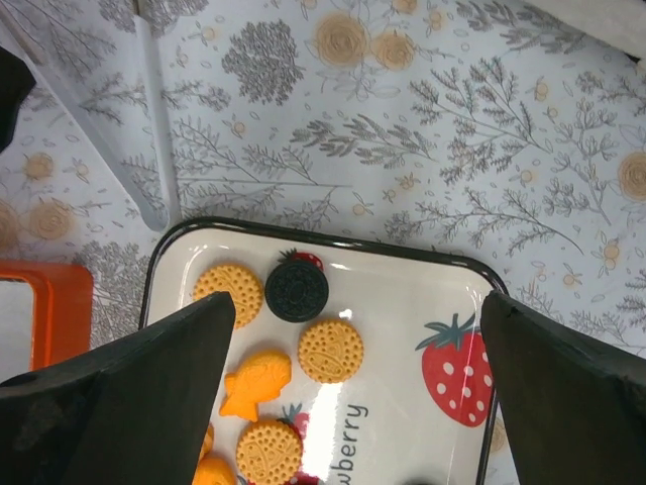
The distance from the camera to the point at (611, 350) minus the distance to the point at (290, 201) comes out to -24.4 cm.
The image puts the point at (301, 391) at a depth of 33.0 cm.
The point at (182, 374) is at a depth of 11.1 cm.
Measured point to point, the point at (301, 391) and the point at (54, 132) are 26.2 cm apart.
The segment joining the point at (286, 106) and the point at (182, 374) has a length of 25.8 cm.
